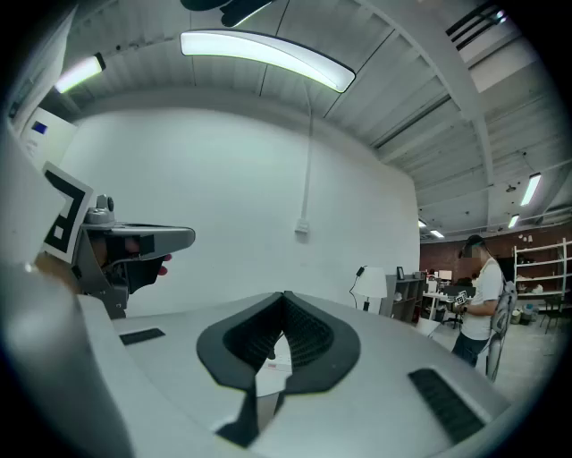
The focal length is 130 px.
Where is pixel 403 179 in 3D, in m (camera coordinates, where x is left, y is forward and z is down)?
(-1.676, 1.512, -0.696)

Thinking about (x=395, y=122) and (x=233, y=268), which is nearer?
(x=233, y=268)

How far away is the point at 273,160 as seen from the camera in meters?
0.95

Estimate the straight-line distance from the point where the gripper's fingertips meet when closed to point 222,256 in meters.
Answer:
0.76

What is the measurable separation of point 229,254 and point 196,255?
203mm

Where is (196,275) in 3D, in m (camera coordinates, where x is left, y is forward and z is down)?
(0.538, 0.697, 0.281)

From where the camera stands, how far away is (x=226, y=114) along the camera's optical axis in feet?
2.92

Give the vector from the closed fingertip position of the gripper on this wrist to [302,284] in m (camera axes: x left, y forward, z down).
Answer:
(-0.118, 0.770, 0.335)

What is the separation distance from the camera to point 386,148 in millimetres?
1276

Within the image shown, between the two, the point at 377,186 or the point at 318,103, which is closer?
the point at 318,103

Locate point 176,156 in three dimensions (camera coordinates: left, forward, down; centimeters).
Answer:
(78.1, 73.9, -50.6)

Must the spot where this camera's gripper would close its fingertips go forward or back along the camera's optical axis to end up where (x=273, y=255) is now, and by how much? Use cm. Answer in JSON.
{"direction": "forward", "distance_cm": 74.4}

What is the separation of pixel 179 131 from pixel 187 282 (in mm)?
1121

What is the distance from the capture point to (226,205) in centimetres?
80.8

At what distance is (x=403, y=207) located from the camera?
54.69 inches

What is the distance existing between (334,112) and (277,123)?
0.66 metres

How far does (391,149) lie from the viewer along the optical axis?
1222 millimetres

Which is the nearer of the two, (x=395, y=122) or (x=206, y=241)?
(x=206, y=241)

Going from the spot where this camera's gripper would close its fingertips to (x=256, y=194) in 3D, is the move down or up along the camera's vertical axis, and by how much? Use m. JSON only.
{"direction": "up", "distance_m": 0.276}

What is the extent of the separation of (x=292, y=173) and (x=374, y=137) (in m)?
1.22

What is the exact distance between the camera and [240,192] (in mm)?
846

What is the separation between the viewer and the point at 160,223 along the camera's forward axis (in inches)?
26.27

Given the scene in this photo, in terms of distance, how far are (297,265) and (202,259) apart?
1.967 feet

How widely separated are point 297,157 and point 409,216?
1.65 meters

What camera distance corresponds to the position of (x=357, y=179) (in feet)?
3.88

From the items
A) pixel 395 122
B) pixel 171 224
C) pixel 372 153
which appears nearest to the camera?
pixel 171 224

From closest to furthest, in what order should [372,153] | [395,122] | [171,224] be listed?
1. [171,224]
2. [395,122]
3. [372,153]
